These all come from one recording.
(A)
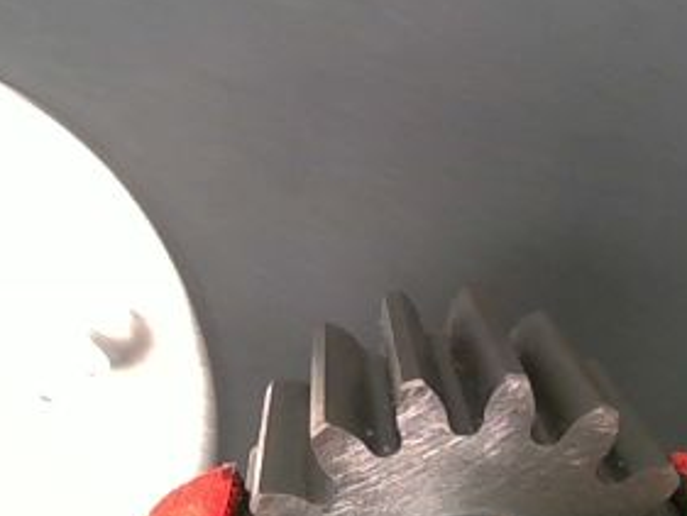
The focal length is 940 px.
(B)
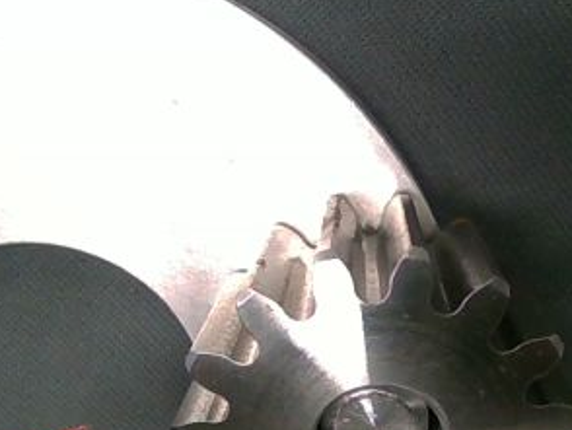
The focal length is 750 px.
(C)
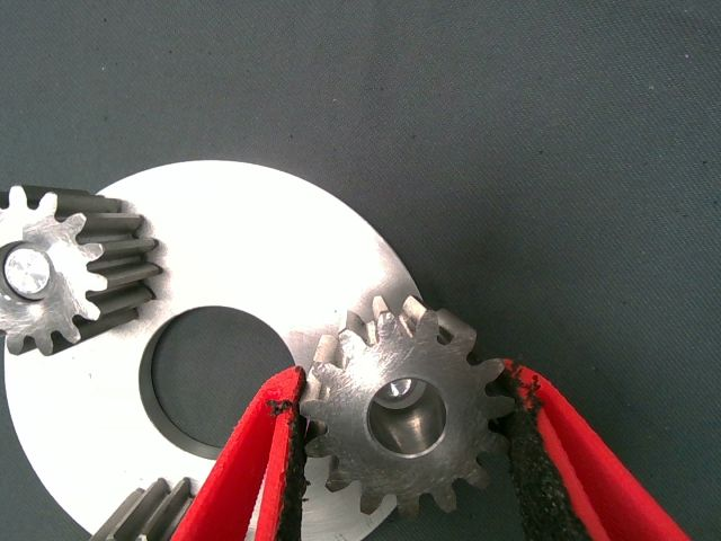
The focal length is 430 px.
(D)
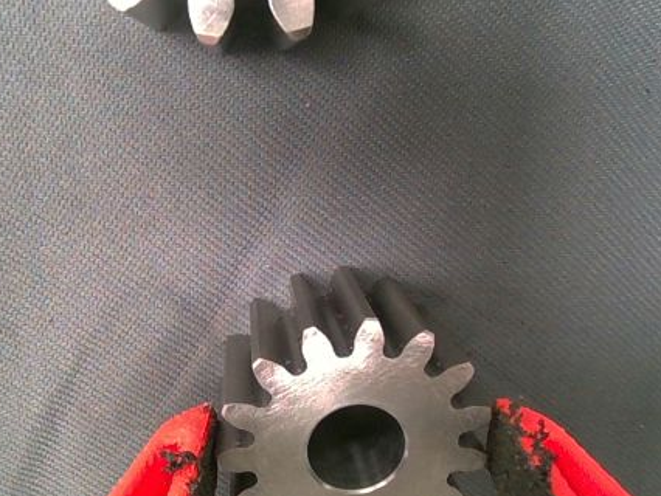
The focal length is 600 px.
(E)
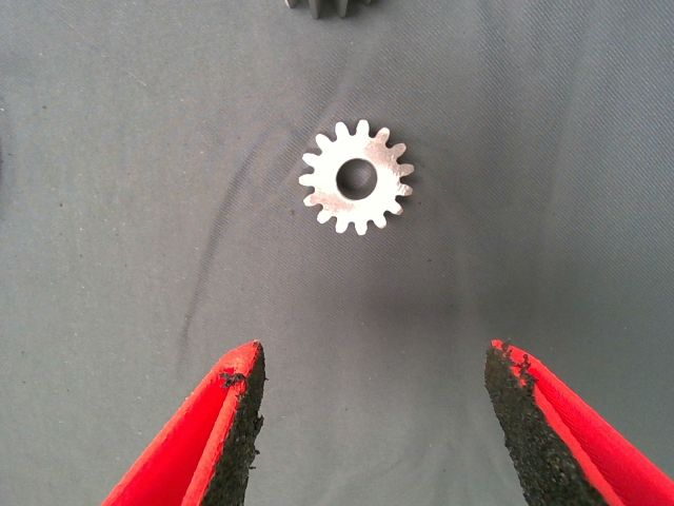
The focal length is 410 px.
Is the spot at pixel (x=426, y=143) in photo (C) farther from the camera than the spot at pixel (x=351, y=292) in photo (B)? Yep
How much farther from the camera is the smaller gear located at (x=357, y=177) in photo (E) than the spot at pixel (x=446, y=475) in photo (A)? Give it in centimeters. 8.1 cm
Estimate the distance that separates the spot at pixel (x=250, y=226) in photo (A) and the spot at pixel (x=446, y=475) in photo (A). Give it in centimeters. Around 10.1 cm
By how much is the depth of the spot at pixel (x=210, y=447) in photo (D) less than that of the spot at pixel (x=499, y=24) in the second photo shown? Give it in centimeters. 2.9 cm
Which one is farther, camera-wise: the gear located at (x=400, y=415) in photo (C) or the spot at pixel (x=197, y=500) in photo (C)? The gear located at (x=400, y=415) in photo (C)
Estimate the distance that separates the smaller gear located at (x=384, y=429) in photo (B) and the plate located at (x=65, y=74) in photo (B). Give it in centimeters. Around 6.8 cm
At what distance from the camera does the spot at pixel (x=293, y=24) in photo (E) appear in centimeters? Around 15.4 cm
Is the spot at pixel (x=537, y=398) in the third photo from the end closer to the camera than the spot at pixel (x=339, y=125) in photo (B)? Yep
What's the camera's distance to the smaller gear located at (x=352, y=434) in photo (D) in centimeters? Around 9.5 cm
